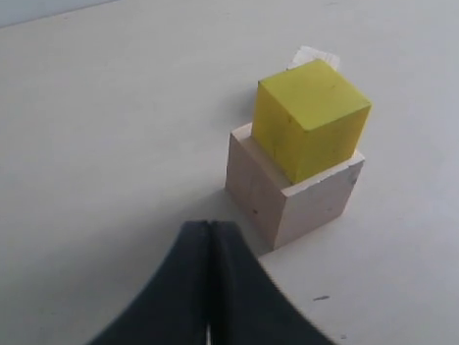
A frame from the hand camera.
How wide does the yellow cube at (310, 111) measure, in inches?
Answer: about 3.2 inches
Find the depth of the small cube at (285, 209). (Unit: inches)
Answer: about 14.7 inches
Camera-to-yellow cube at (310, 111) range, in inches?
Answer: about 13.2 inches
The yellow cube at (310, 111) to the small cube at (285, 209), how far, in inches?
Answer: about 3.3 inches
